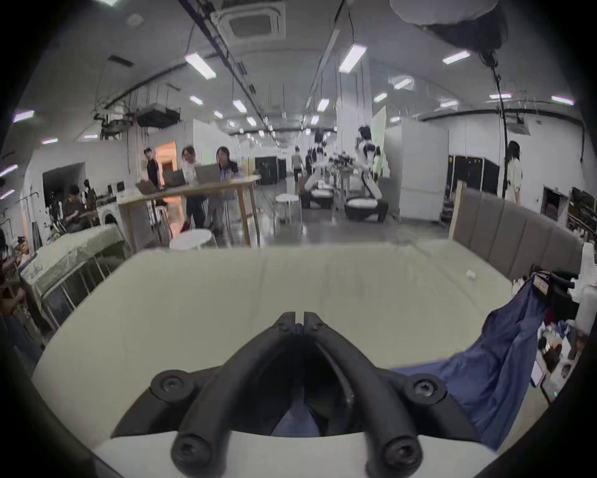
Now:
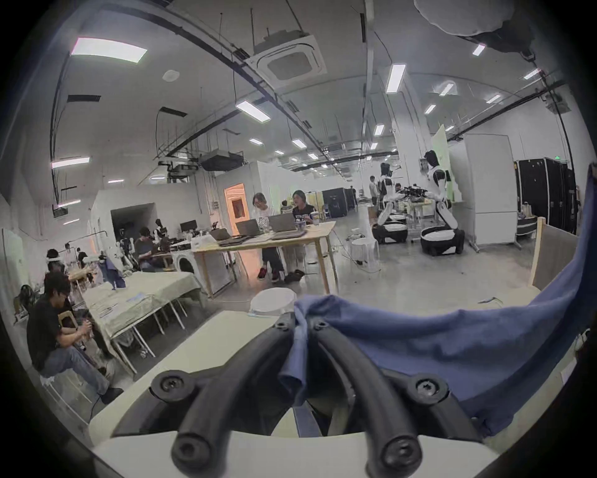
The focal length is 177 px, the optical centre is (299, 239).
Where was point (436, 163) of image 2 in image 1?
[368, 137]
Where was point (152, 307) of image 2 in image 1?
[77, 261]
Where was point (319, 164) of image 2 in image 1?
[256, 131]
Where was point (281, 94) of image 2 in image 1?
[235, 54]
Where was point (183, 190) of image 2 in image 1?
[114, 148]
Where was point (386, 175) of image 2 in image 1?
[319, 144]
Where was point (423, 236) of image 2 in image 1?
[347, 203]
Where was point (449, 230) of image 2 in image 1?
[373, 199]
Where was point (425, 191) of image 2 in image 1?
[353, 160]
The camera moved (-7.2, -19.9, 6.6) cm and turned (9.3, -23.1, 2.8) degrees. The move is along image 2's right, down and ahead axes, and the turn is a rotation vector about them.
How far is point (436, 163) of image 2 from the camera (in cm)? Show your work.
Match in image 1: (368, 137)
Lens distortion: too large to triangulate
Depth by eye ~ 192.0 cm
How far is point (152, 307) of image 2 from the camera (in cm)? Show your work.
Match in image 1: (77, 261)
Lens distortion: too large to triangulate
Depth by eye ~ 112.2 cm
